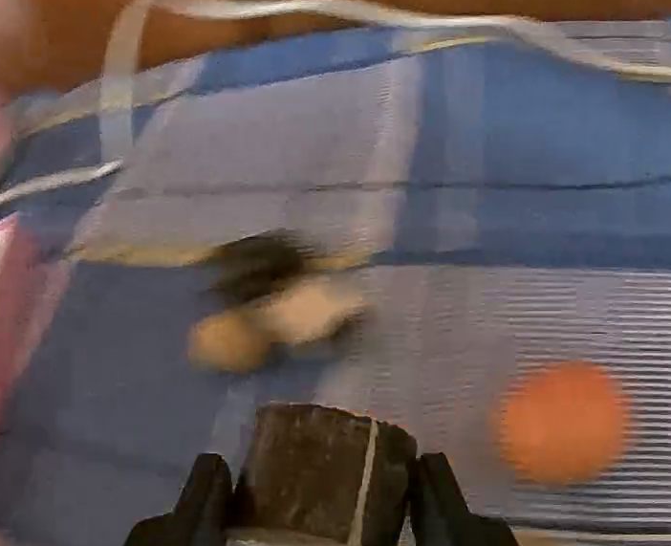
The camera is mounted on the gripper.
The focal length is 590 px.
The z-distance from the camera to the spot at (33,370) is 26.6 centimeters.
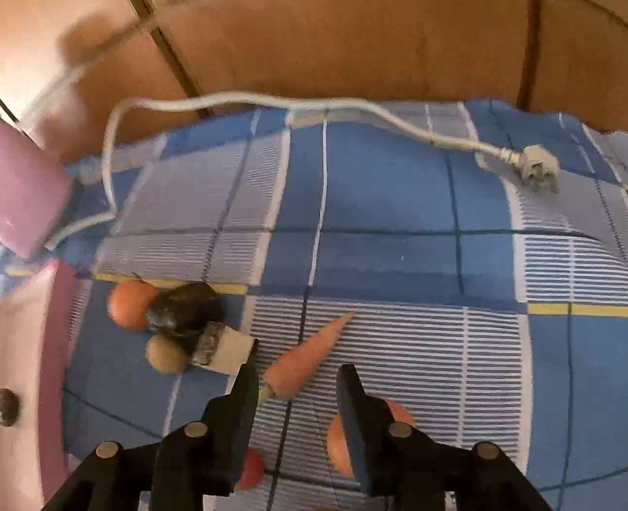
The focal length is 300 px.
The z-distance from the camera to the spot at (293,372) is 14.4 centimeters.
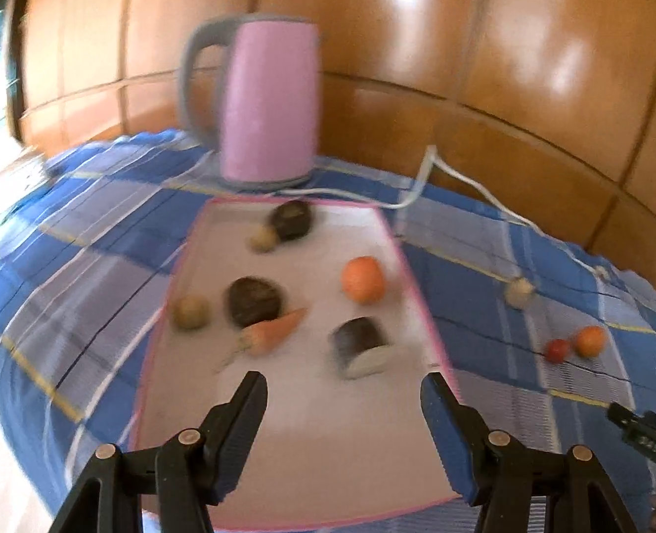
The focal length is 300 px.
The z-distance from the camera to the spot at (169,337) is 19.3 centimeters.
